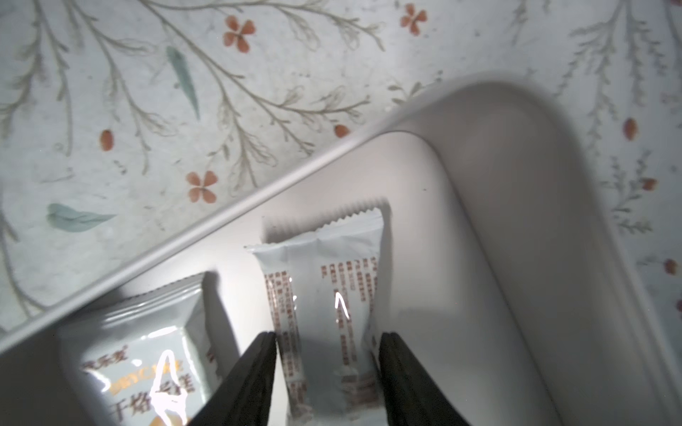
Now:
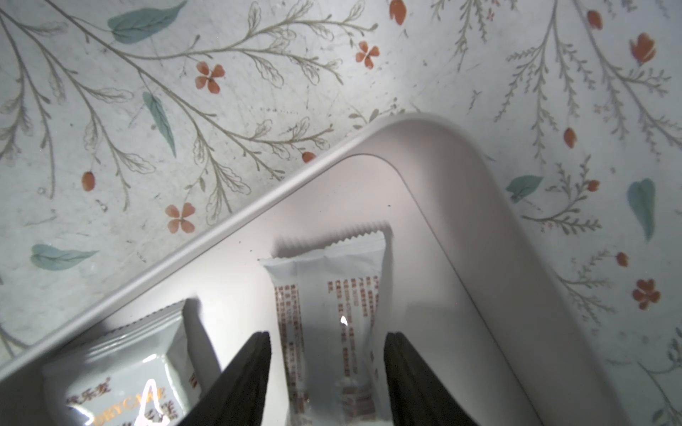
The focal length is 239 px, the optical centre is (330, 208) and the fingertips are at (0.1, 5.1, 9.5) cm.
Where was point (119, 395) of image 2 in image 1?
[136, 364]
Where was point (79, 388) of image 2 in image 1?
[95, 354]
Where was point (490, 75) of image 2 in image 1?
[548, 52]
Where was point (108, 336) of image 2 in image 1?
[124, 303]
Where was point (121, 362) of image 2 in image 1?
[138, 331]
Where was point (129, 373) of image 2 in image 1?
[146, 343]
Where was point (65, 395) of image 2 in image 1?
[81, 359]
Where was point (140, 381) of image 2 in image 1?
[157, 352]
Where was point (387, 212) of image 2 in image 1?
[419, 195]
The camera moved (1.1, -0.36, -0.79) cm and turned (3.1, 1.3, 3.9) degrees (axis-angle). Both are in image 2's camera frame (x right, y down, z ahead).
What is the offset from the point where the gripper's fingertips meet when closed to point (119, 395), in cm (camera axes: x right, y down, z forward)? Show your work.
Same point in image 1: (136, 364)
Lens distortion: small
With the camera's turn undone = (136, 364) rotated by (-3.1, -1.3, -3.9) degrees = (131, 400)
Disparity in x = 131 − 119 = 12 px
Pixels from centre = 131 − 330 = -199 px
Depth = (focal length × move right − pixels from centre × move ahead) / disparity = (239 × 1.1 − (-199) × (-0.79)) / 12 = (262.9 − 157.21) / 12 = 105.69 / 12 = 8.8 cm
Right of the camera ≈ -7.8 cm
Down from the camera ≈ 6.5 cm
From the fingertips = (right, down, depth) − fingertips = (-7.8, 6.5, 8.8) − (0.1, 5.1, 9.5) = (-7.9, 1.4, -0.7) cm
Is that point where the fingertips would close? no
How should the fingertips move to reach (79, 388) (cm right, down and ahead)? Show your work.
Same point in image 1: (95, 354)
Lens distortion: small
With the camera's turn undone = (95, 354) rotated by (-3.1, -1.3, -3.9) degrees = (86, 393)
Disparity in x = 86 − 79 = 7 px, too small to triangulate
Depth by eye ≈ 8.9 cm
Right of the camera ≈ -9.4 cm
Down from the camera ≈ 6.3 cm
From the fingertips = (right, down, depth) − fingertips = (-9.4, 6.3, 8.9) − (0.1, 5.1, 9.5) = (-9.5, 1.2, -0.6) cm
Is that point where the fingertips would close? no
